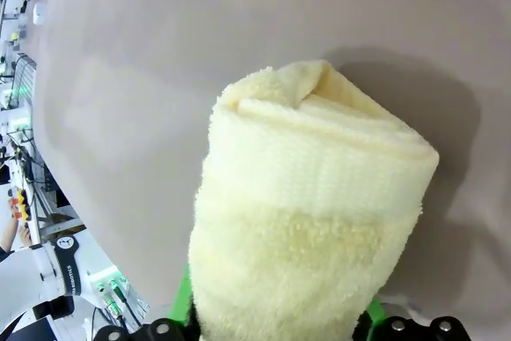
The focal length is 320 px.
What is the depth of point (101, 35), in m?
0.27
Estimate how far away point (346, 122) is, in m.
0.09
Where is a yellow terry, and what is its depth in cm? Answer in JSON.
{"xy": [303, 247], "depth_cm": 9.3}
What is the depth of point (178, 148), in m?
0.22
